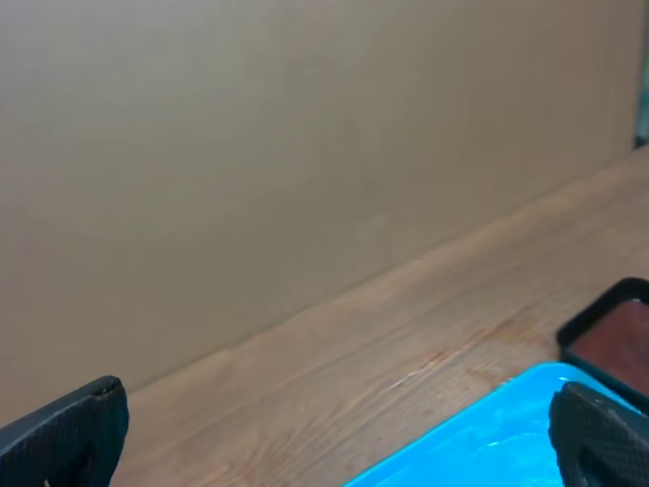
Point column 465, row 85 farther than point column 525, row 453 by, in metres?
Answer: 0.292 metres
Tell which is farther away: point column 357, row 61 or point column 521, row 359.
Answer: point column 357, row 61
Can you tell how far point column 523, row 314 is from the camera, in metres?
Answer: 0.708 metres
